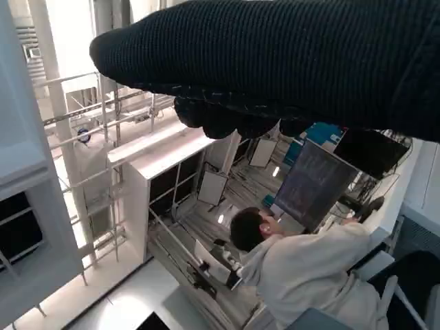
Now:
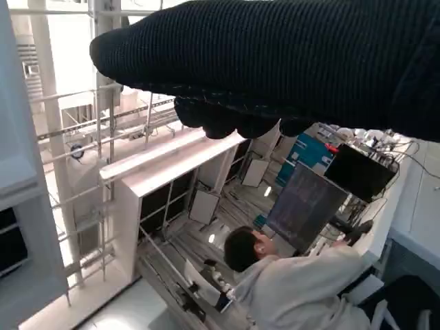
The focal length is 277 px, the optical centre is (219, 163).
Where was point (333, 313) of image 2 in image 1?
[340, 289]
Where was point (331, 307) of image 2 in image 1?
[338, 283]
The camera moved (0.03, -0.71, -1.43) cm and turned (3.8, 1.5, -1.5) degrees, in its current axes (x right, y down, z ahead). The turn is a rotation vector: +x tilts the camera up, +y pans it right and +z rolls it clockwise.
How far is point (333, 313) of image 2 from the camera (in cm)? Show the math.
Match in image 1: (340, 289)
Lens distortion: small
With the camera's turn undone = (340, 289) rotated by (-3.8, -1.5, 1.5) degrees = (332, 313)
Shift in x = 332 − 333 = -1 px, too small to triangulate
Estimated depth ≈ 83.9 cm
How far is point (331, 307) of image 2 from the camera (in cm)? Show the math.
Match in image 1: (338, 283)
Lens distortion: small
With the camera's turn undone = (338, 283) rotated by (-3.8, -1.5, 1.5) degrees = (330, 307)
Shift in x = 330 − 331 = -1 px, too small to triangulate
Estimated depth ≈ 85.2 cm
